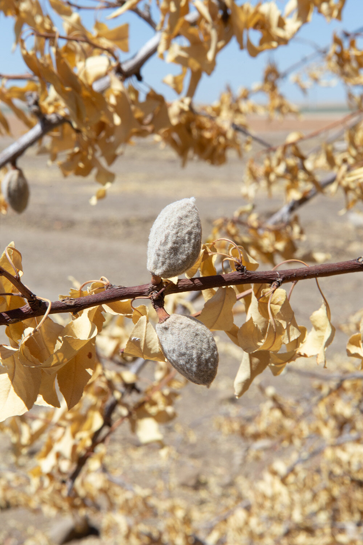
Which is at a greater distance from the camera, the bare twig @ [104, 425] or the fuzzy gray almond @ [175, 239]? Reply in plain English.
Answer: The bare twig is deeper.
Tell which is farther away: the yellow dried leaf @ [77, 374] or the thin twig @ [77, 40]. Reply in plain English.
Answer: The thin twig sits farther back.
will need to grip the thin twig @ [77, 40], how wide is it
Reply in plain English.
Answer: Just about 0.3 cm.
If you measured the fuzzy gray almond @ [175, 239] with a tape, what would you get along its longest side? Reply in plain English.
Answer: Roughly 3.4 cm.
If I'm looking through this camera, how far away is the dried leaf @ [319, 334]? Reply in plain English.
Answer: Somewhere near 33.1 cm.
